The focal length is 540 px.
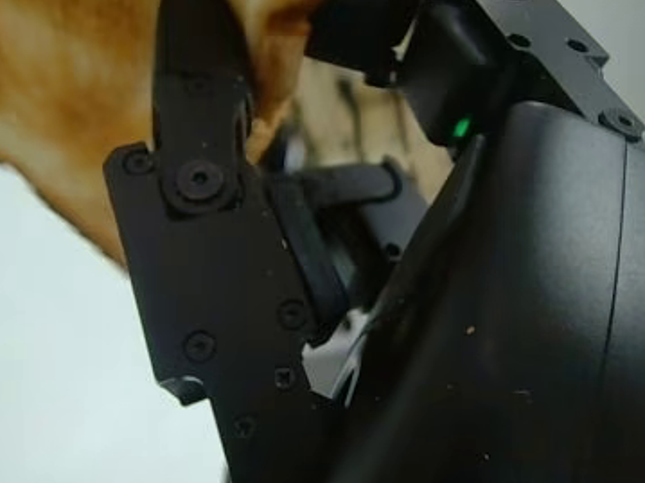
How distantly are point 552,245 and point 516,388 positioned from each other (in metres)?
0.02

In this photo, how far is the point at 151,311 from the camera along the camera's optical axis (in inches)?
2.92

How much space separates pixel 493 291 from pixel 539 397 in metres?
0.01

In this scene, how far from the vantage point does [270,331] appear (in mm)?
73

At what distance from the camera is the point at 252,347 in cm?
7.3

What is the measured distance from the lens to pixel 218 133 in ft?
0.28

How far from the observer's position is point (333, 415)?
70 mm

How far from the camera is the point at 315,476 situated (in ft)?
0.22

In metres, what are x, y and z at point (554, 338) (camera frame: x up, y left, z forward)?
(-0.010, -0.025, 0.057)

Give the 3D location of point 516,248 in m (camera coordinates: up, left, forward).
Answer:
(-0.001, -0.022, 0.061)

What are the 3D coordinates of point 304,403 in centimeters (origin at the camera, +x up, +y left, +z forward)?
(-2.1, 0.2, 7.0)

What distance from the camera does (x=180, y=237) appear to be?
7.8 centimetres

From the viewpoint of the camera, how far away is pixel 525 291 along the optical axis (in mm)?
59

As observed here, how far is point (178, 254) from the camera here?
0.08 meters
